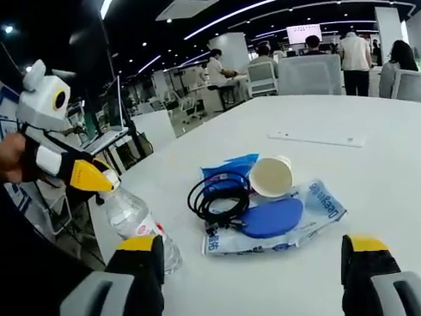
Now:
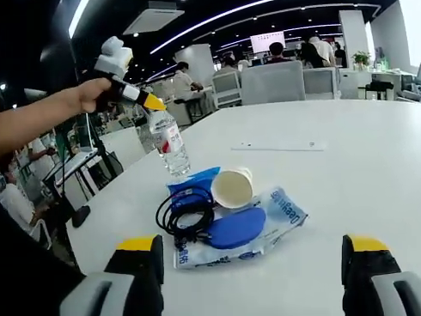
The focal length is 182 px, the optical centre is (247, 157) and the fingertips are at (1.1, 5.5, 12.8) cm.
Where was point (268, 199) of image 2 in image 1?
[306, 191]
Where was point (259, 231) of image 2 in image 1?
[296, 223]
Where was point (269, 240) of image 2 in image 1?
[305, 232]
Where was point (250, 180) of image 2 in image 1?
[290, 169]
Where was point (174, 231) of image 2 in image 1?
[206, 215]
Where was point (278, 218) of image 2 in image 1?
[316, 211]
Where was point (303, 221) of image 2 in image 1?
[341, 217]
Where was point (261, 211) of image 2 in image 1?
[298, 203]
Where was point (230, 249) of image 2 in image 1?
[264, 239]
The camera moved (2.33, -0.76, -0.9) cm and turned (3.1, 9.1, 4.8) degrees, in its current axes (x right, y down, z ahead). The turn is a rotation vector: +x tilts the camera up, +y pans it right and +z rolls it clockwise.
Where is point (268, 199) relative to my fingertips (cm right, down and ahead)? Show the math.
Same point in image 1: (306, 191)
Lens distortion: too large to triangulate
Estimated depth: about 33.8 cm
Right of the camera: about 3.9 cm
Down from the camera: about 8.0 cm
Offset = (right, down, depth) - fingertips = (3.9, 8.0, 33.8) - (1.1, 5.5, 12.8) = (2.8, 2.5, 21.0) cm
Between the fingers? no
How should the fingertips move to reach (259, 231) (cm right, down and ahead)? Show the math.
Same point in image 1: (296, 223)
Lens distortion: too large to triangulate
Estimated depth: about 27.8 cm
Right of the camera: about 2.0 cm
Down from the camera: about 12.0 cm
Offset = (right, down, depth) - fingertips = (2.0, 12.0, 27.8) - (1.1, 5.5, 12.8) = (0.9, 6.5, 15.0) cm
Between the fingers? no
